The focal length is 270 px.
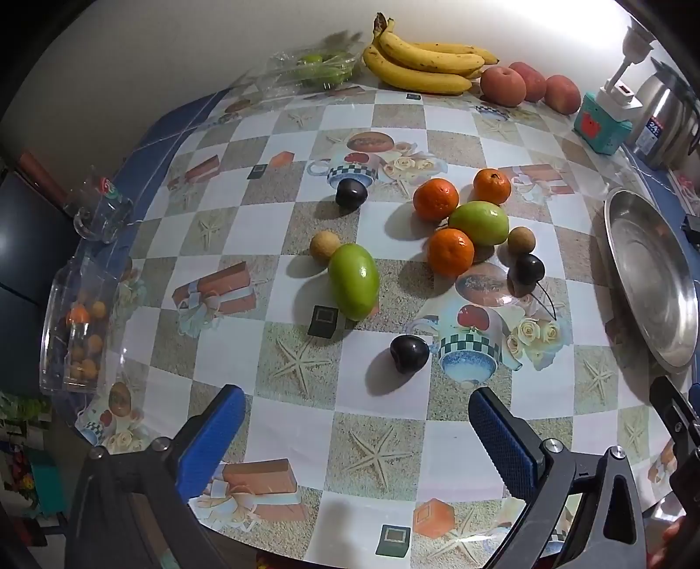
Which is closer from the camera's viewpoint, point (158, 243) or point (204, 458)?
point (204, 458)

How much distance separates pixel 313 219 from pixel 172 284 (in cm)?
16.7

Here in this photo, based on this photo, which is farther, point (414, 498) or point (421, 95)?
point (421, 95)

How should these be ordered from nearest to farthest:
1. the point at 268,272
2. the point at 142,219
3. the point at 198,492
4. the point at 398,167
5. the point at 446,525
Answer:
the point at 198,492 < the point at 446,525 < the point at 268,272 < the point at 398,167 < the point at 142,219

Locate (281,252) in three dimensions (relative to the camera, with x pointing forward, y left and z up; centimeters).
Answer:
(23.3, 6.6, 5.0)

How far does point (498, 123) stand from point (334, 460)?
425 mm

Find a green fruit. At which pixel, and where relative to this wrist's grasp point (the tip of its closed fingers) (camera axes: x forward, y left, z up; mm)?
(479, 222), offset (55, -97, 101)

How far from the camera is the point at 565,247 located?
202mm

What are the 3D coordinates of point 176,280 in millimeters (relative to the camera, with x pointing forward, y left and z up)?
(240, 189, 29)

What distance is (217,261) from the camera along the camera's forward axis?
0.240 meters

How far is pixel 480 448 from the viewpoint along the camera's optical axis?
6.40 inches

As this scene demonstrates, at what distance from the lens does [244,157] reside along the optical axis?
28.5 centimetres

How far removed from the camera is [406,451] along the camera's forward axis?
0.170 metres

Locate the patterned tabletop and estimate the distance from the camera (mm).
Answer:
[376, 131], 271 mm

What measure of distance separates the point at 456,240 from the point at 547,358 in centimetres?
12.4

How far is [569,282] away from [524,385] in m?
0.111

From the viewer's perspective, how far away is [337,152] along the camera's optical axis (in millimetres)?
266

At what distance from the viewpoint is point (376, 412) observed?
0.597ft

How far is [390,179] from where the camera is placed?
246 mm
